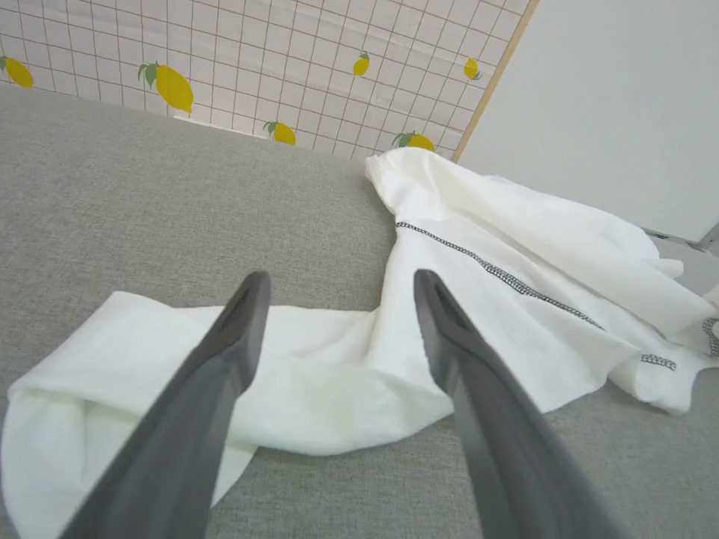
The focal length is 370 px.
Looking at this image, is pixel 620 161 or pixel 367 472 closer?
pixel 367 472

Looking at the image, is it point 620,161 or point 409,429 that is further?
point 620,161

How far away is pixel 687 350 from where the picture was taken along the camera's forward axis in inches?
11.32

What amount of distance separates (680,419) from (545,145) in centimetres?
106.8

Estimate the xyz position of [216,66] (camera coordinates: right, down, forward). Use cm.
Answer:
(-30.7, -43.8, 74.1)

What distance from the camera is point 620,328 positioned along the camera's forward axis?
273 mm

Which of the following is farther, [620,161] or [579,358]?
[620,161]

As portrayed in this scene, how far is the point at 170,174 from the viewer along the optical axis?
0.856 ft

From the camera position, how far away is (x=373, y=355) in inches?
6.86

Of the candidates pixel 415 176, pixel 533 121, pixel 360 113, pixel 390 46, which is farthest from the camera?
pixel 533 121

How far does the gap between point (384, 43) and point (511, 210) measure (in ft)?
1.978

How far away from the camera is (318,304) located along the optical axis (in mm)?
210

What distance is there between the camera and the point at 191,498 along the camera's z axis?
2.28 inches

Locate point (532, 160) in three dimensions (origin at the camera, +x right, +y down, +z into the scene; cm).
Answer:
(53.4, -33.9, 115.9)

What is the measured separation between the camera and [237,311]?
89mm

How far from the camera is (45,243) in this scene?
182 millimetres

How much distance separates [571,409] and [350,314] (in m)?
0.135

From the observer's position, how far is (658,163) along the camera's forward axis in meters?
1.201

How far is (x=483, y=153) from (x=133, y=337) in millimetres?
1156

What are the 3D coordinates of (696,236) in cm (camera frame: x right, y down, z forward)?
(125.7, -12.2, 141.8)

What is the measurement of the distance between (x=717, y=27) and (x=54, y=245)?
1462 millimetres

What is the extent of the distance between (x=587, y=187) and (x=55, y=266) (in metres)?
1.426

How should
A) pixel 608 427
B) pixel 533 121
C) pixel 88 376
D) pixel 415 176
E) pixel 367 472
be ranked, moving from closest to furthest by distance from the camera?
1. pixel 88 376
2. pixel 367 472
3. pixel 608 427
4. pixel 415 176
5. pixel 533 121
